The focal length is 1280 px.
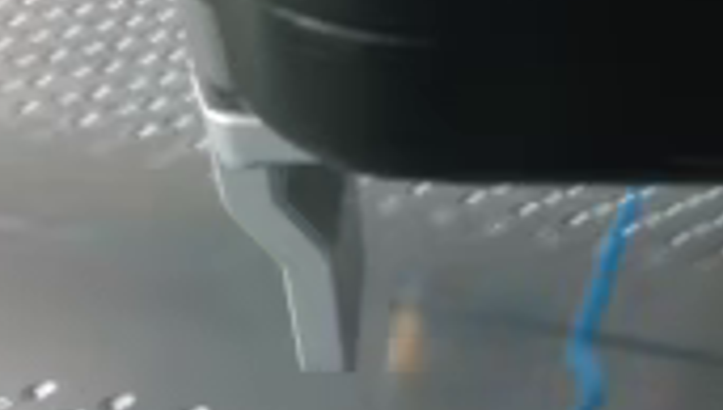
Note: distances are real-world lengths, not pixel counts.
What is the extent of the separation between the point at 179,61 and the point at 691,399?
240mm

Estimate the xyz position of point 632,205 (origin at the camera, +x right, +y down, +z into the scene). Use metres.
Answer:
(0.105, 0.000, 0.491)

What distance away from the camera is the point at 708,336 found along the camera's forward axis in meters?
0.429

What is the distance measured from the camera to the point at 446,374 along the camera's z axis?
1.269 ft

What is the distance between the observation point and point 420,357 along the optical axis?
39.3 cm

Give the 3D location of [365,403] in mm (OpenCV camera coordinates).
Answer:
(1, 57, 370)

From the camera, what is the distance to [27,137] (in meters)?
0.451

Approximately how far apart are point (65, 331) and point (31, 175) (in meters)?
0.080

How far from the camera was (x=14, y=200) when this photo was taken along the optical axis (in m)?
0.420

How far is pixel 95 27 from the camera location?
20.61 inches

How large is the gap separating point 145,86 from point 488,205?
13.6 centimetres

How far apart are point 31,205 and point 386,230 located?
0.379 ft

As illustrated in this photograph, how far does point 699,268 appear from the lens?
46.3 cm

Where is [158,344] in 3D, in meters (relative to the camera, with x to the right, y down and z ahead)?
(-0.058, 0.040, 0.376)

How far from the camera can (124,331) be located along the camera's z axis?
1.236 feet

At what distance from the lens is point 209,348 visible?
14.86 inches
